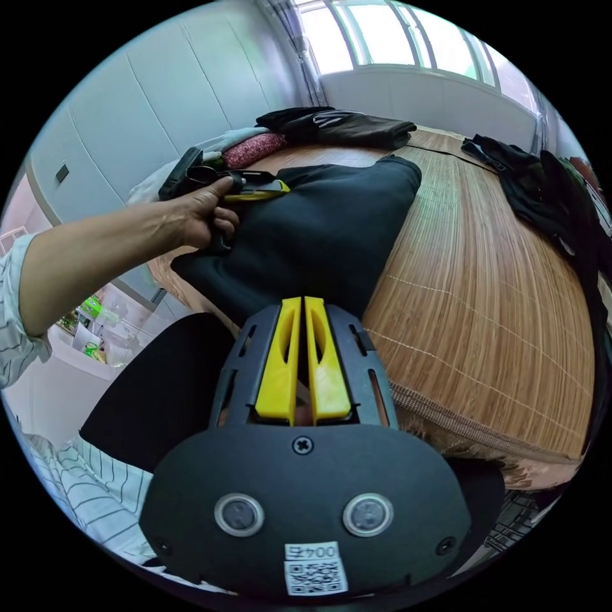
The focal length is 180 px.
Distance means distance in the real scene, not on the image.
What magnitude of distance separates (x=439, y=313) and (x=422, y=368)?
0.059m

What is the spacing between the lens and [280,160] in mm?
518

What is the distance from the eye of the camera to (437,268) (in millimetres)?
168

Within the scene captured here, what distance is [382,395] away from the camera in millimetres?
64

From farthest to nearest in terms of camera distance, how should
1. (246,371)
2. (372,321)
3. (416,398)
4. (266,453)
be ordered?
(372,321) → (416,398) → (246,371) → (266,453)

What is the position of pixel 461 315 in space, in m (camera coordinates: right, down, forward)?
(0.154, 0.005, 0.136)

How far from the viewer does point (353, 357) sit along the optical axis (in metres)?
0.078

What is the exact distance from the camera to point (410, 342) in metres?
0.139

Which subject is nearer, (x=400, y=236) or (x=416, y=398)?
(x=416, y=398)

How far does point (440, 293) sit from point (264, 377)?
0.183m

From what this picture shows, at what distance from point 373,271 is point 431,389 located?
115 millimetres

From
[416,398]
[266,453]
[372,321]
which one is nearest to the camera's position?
[266,453]

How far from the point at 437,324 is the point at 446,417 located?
83 millimetres

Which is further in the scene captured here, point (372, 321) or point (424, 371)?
point (372, 321)

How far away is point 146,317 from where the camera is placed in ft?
4.175

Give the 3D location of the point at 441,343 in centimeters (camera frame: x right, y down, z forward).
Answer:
(12.0, 2.9, 12.9)

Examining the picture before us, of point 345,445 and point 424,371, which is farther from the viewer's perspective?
point 424,371

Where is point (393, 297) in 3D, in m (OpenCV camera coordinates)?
(0.087, -0.013, 0.166)

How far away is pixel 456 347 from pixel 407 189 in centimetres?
22.6

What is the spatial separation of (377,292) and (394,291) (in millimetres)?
18

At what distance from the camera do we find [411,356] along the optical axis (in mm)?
132

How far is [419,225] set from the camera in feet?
0.679

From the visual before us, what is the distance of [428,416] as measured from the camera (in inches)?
4.11
